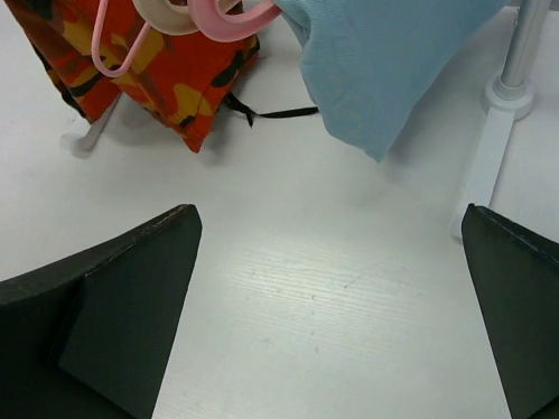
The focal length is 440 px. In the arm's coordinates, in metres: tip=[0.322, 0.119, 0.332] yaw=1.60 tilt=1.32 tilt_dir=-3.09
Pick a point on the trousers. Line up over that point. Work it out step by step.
Trousers: pixel (141, 54)
Where the gripper would land: (372, 320)
Gap right in the picture ≈ -0.202 m
Gap up in the picture ≈ 0.225 m
Picture right, in the arm's axes = (cos(yaw), sin(yaw)) = (cos(1.60), sin(1.60)) = (-0.029, 1.000)
Picture up, in the arm's axes = (-sin(yaw), cos(yaw)) = (-1.000, -0.029)
Move = gap right * picture right + gap up * picture up = -0.202 * (-0.029, 1.000) + 0.225 * (-1.000, -0.029) = (-0.219, -0.209) m
Goal = tip + move = (0.322, 0.119) + (-0.219, -0.209) = (0.103, -0.090) m
Distance to move = sqrt((-0.219)^2 + (-0.209)^2) = 0.303 m
Lined up before the move (within 0.02 m)? 0.303 >= 0.02, so no
